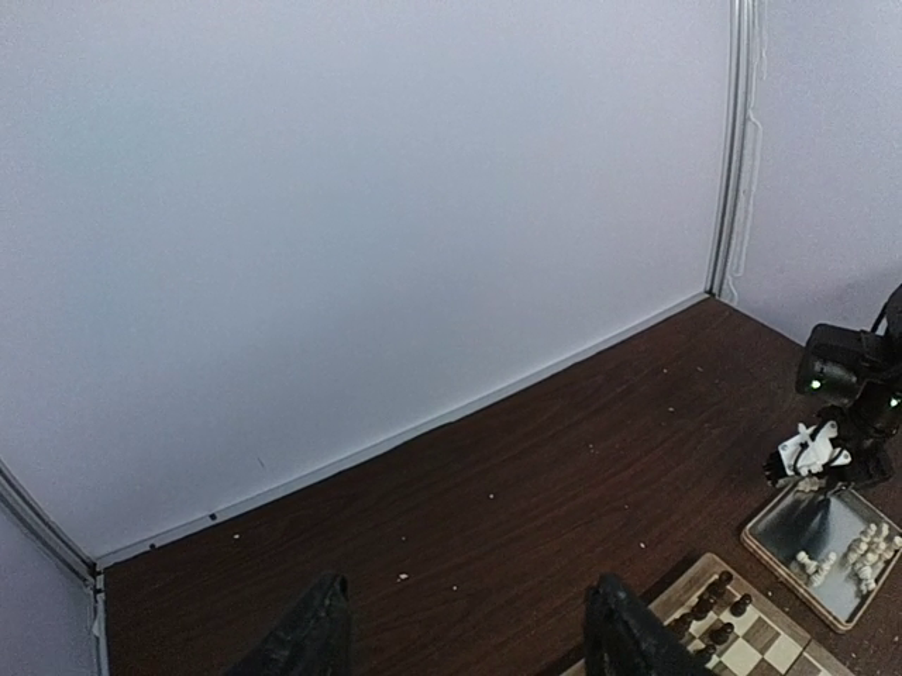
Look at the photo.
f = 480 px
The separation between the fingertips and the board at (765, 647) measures 40.5 cm.
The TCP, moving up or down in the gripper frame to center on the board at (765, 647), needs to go 28.2 cm down.
